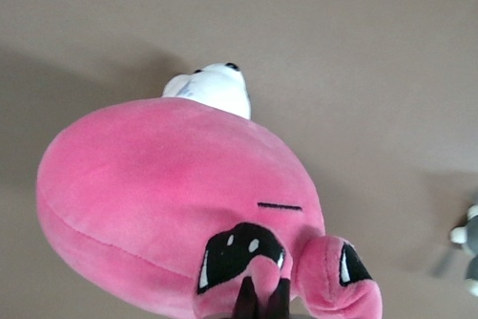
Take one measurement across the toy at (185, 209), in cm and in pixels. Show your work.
Real size ≈ 14.9 cm
Endpoints: (37, 197), (323, 221)
Apparent size = sqrt((323 - 37)^2 + (221 - 197)^2) = 287 px
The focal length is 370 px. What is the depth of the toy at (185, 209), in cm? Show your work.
Depth = focal length * real size / apparent size = 370 * 14.9 / 287 = 19.2 cm
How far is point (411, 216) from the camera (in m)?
0.821
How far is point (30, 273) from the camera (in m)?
0.512
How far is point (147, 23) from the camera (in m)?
0.477
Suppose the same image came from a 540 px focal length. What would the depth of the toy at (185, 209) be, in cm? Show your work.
Depth = focal length * real size / apparent size = 540 * 14.9 / 287 = 28.0 cm
